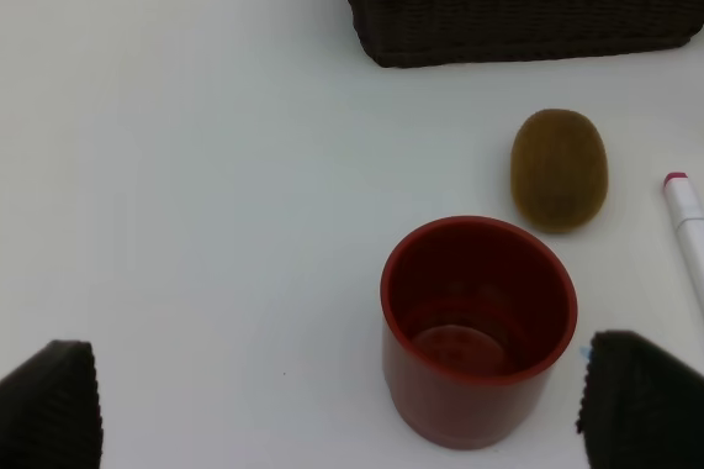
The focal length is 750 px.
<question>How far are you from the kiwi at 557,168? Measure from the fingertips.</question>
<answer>Roughly 34.6 centimetres.</answer>
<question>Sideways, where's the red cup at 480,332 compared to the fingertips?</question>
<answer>Right 8.3 centimetres.</answer>
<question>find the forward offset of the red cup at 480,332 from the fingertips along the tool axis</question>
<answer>Roughly 23.2 centimetres.</answer>
